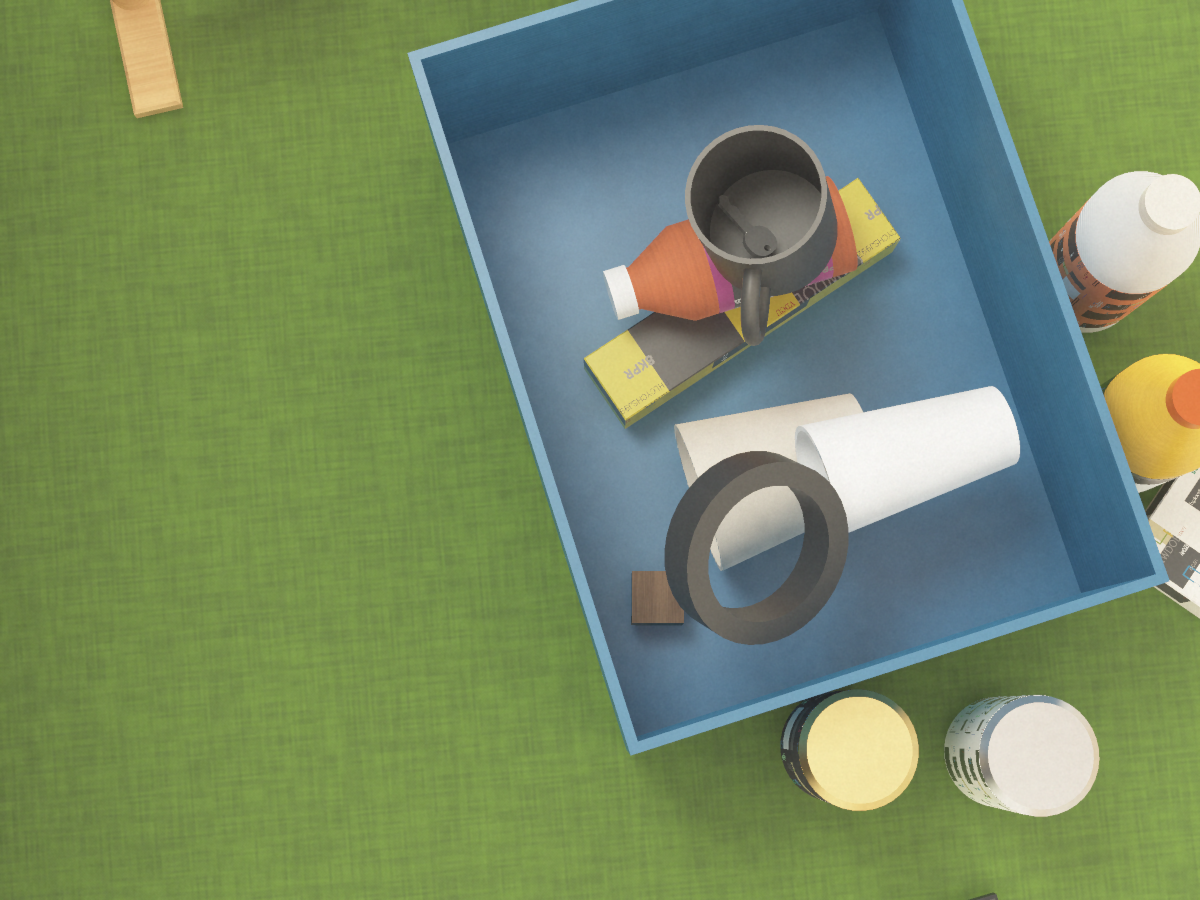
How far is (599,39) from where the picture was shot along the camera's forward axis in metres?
1.162

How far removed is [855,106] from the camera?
1.270 m

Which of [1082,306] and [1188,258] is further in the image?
[1082,306]

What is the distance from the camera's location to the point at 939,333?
1251mm

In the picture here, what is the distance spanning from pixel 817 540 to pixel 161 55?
1.714ft

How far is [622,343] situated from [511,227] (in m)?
0.113

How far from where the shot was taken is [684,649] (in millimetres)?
1225

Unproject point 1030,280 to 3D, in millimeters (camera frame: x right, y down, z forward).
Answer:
(241, -95, 1125)

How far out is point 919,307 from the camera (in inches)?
49.33

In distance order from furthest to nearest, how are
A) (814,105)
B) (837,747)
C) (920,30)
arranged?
(814,105) > (920,30) > (837,747)

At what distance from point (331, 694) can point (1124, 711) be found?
48.3 centimetres

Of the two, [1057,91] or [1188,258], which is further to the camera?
[1057,91]

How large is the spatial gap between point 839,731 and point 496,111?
432mm

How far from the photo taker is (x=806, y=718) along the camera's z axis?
3.635 ft

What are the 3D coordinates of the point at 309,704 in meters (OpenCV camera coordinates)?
(-0.177, 0.155, 1.224)

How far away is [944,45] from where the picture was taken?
1148 mm

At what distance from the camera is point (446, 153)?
1.094m
